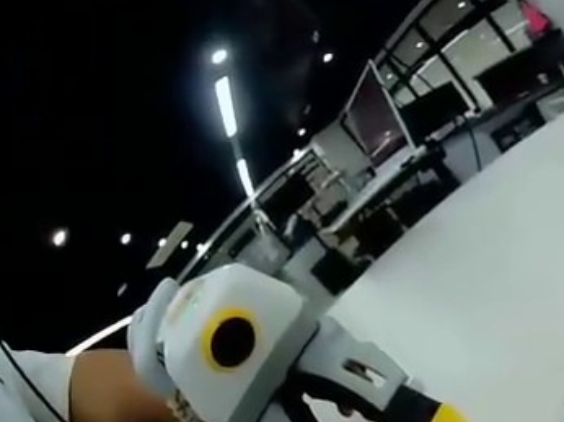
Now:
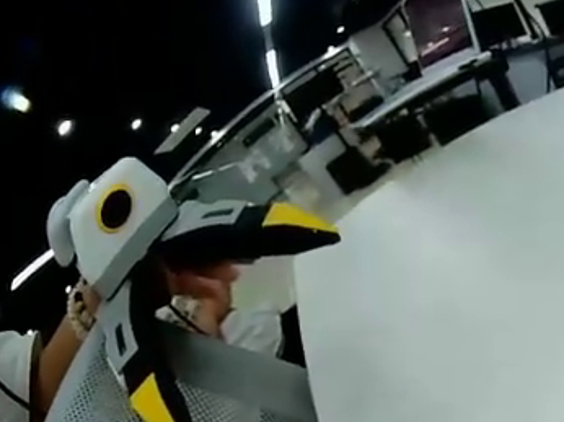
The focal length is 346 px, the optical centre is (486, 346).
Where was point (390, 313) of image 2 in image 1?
hidden
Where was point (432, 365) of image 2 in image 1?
hidden
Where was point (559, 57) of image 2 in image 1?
[503, 126]
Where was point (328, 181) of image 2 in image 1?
[315, 284]
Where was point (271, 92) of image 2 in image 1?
[247, 201]
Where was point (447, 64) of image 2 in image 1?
[392, 163]
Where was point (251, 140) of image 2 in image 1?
[236, 252]
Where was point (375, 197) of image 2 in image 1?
[352, 290]
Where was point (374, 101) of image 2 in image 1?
[340, 205]
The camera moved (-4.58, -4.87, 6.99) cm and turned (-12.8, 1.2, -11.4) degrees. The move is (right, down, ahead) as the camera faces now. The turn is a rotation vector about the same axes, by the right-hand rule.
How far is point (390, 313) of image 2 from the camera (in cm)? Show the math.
Match in image 1: hidden, so can't triangulate
Estimated depth ≈ 25.0 cm
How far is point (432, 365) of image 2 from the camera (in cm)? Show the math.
Match in image 1: hidden, so can't triangulate
Estimated depth ≈ 20.1 cm
